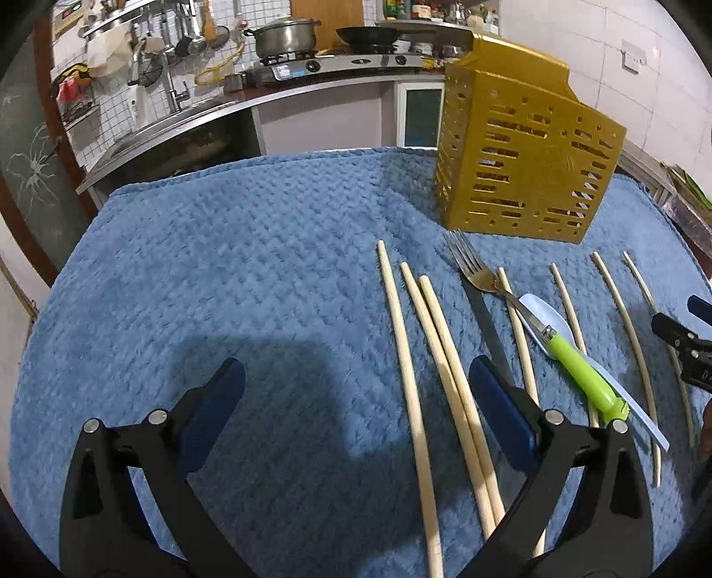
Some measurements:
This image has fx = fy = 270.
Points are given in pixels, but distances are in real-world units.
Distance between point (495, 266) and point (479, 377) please Best guess: 4.5 inches.
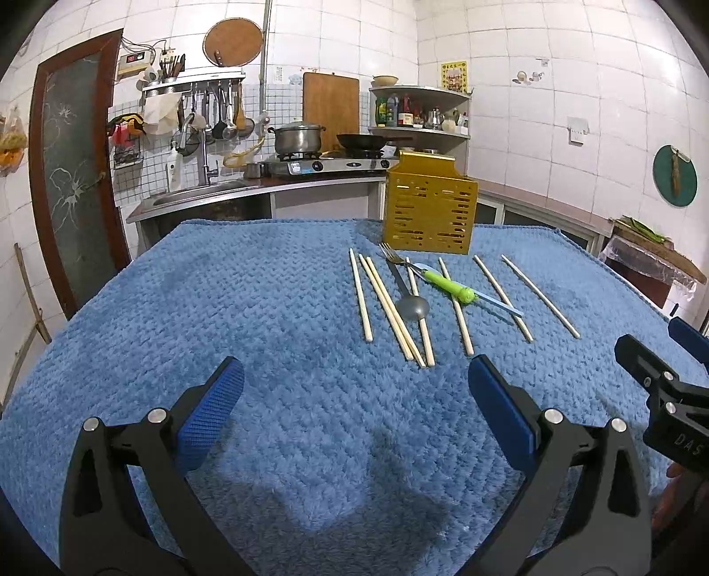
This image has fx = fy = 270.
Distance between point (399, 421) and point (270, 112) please Best guess: 68.7 inches.
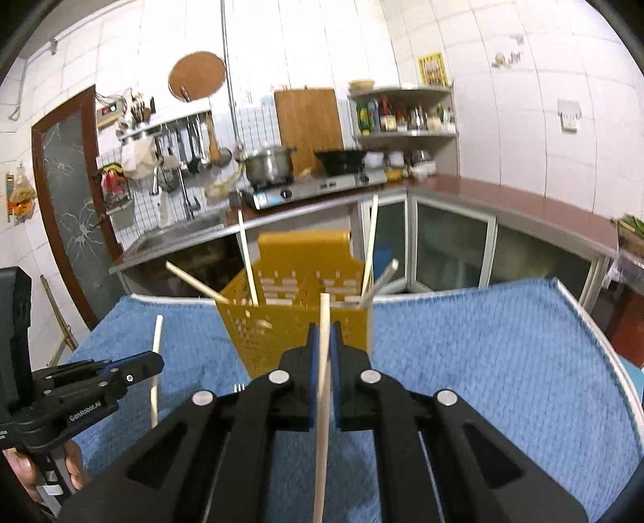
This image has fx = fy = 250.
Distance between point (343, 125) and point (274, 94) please Best guess: 21.1 inches.
